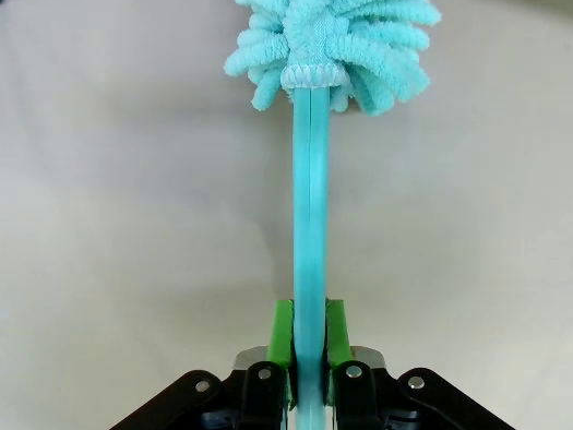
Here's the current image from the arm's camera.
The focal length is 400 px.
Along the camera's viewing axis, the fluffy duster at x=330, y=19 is 111 mm out.
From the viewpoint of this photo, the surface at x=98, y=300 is 199 mm away.
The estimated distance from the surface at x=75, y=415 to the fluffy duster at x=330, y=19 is 271 mm.
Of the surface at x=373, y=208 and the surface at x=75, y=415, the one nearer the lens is the surface at x=373, y=208.
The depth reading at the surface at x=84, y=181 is 186 mm.
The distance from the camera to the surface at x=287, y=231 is 191 mm.
